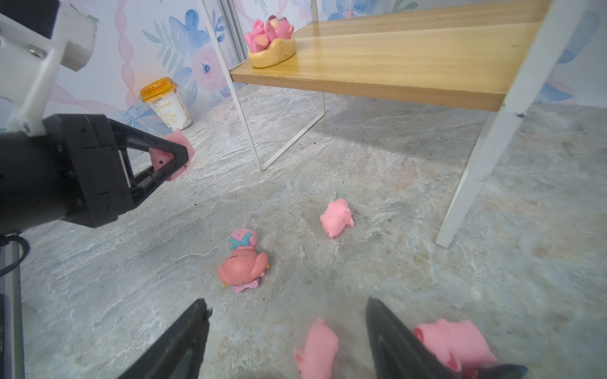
Question: By how much should the gripper move forward to bring its tips level with the small pink pig located at x=336, y=217? Answer in a sentence.
Answer: Along the gripper's pointing direction, the small pink pig located at x=336, y=217 lies ahead of the fingertips by 0.153 m.

Question: If the gripper were to line up with the small pink pig located at x=336, y=217, would it shift left or right? Answer in a sentence.
Answer: The lateral correction needed for the small pink pig located at x=336, y=217 is to the right.

